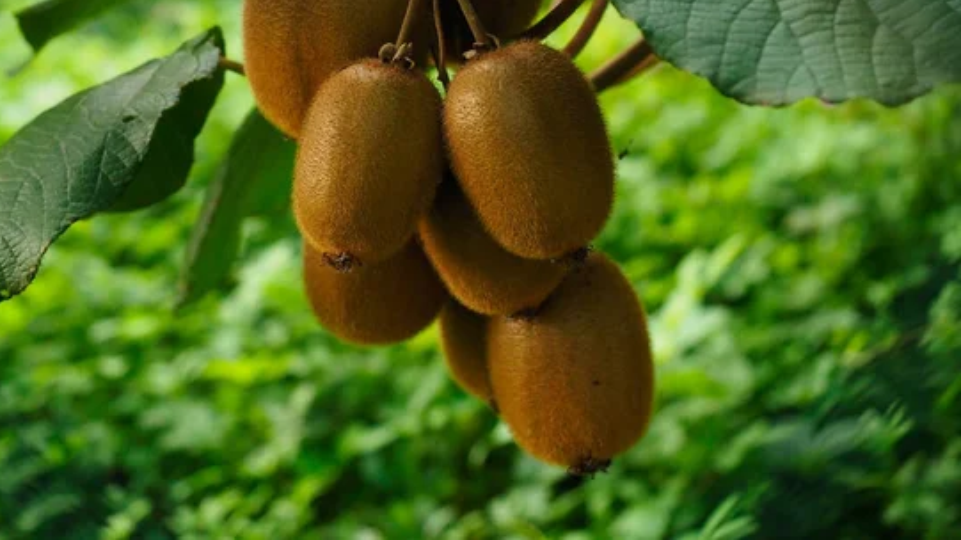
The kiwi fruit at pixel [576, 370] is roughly 52mm across.
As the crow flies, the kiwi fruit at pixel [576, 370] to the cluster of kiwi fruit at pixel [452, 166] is 95mm.
